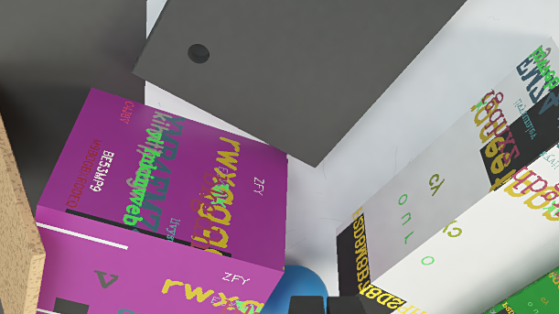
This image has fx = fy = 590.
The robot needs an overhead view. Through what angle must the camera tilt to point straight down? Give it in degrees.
39°

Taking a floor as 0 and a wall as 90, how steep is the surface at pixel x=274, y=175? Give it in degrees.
90°

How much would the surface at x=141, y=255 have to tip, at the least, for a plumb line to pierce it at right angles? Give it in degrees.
0°

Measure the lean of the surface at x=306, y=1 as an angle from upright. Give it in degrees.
90°

